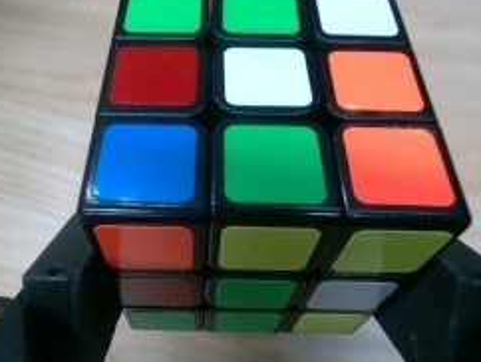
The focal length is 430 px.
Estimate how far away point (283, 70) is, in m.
0.07
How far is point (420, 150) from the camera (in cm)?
6.3
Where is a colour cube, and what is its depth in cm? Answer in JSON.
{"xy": [271, 197], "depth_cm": 6.0}
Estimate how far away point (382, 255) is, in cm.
6.7
